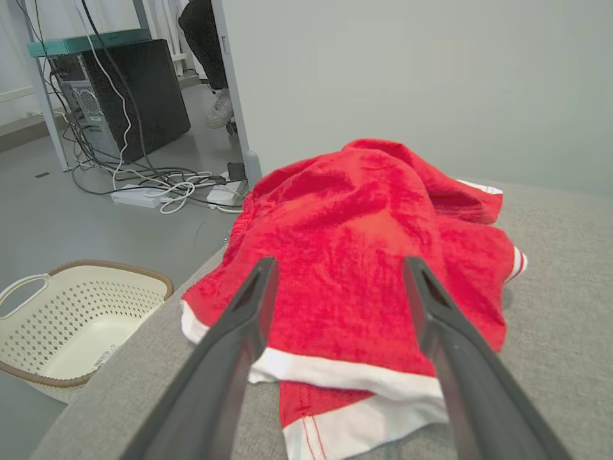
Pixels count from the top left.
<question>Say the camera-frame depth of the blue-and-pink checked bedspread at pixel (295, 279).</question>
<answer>Not in frame.</answer>
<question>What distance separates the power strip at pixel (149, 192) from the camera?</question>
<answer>1.114 m.</answer>
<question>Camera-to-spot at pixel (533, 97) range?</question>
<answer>0.520 m.</answer>
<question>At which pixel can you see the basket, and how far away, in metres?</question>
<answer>(60, 319), 0.624 m</answer>
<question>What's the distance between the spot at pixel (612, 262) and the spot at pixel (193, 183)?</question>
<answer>1.138 m.</answer>
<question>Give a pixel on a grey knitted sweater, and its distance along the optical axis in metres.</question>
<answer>Grey knitted sweater not found.</answer>
